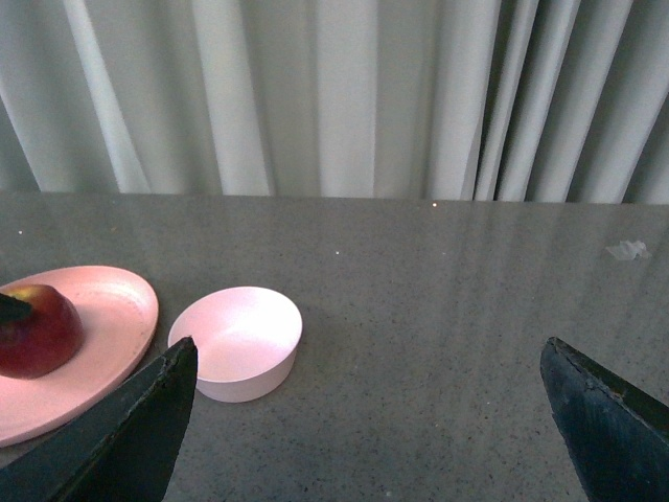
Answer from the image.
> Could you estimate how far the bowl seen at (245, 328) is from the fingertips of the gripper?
367 mm in a straight line.
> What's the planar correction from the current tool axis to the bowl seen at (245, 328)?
Move 105 mm to the left and 222 mm down.
